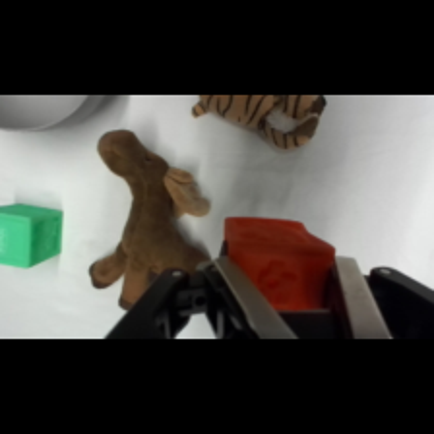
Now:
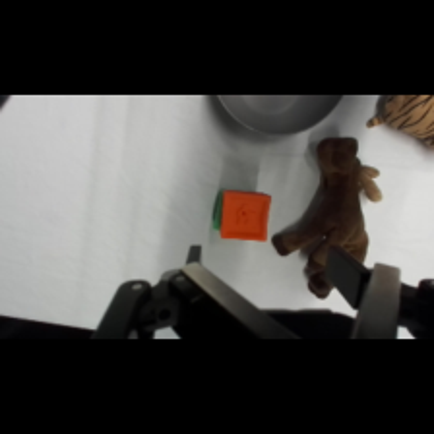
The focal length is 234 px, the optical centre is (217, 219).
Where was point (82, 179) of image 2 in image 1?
out of view
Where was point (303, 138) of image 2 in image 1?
hidden
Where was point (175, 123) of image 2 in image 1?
out of view
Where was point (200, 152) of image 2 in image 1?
out of view
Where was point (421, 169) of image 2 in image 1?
[274, 170]
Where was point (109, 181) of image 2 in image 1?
out of view
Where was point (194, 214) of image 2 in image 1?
out of view
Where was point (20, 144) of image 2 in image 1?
out of view
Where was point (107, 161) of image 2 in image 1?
out of view
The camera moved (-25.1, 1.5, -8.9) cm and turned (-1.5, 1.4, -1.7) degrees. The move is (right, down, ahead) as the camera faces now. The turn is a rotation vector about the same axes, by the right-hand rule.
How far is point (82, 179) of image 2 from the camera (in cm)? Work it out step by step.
Match in image 1: out of view, so can't triangulate
Depth ≈ 35.8 cm
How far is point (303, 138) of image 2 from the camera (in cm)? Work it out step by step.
Match in image 1: hidden, so can't triangulate
Depth ≈ 35.0 cm
